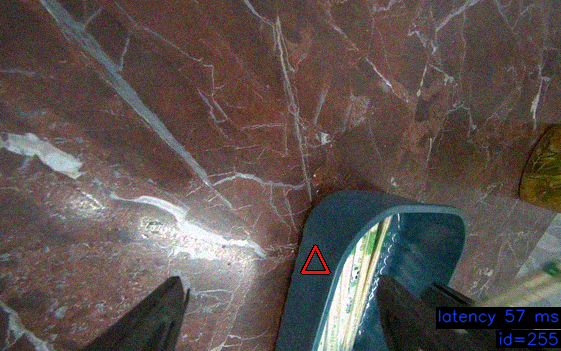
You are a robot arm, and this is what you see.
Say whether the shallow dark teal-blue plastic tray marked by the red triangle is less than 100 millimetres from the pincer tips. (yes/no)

Yes.

